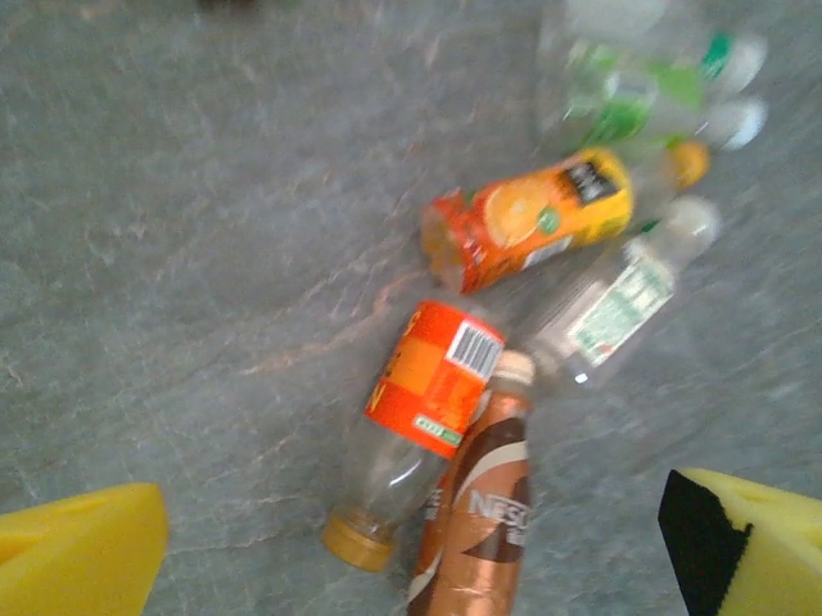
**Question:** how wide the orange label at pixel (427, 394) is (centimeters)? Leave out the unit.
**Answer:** 5.4

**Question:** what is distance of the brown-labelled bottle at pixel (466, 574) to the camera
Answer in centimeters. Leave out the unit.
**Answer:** 25.6

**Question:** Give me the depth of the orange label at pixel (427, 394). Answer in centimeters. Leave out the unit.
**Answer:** 27.2

